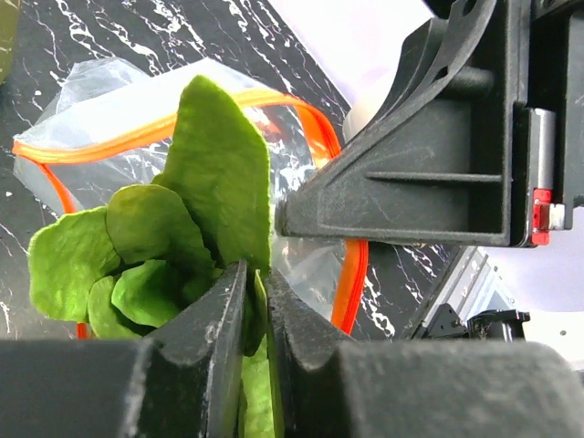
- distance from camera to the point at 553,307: 0.752 metres
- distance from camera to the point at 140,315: 0.149 metres
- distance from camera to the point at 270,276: 0.125 metres
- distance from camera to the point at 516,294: 0.786 metres
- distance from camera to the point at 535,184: 0.145 metres
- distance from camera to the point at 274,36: 0.693 metres
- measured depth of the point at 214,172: 0.125 metres
